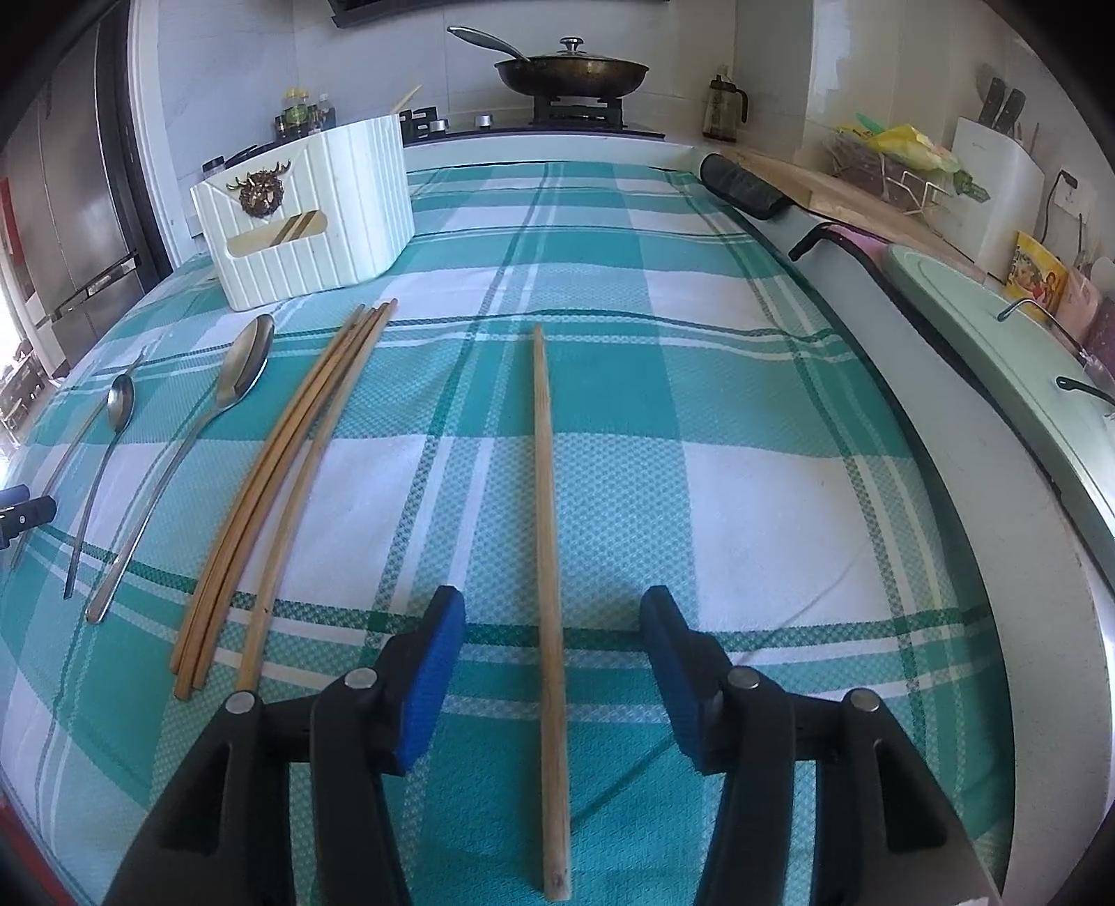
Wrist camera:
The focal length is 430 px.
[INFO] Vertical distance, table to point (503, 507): 0 cm
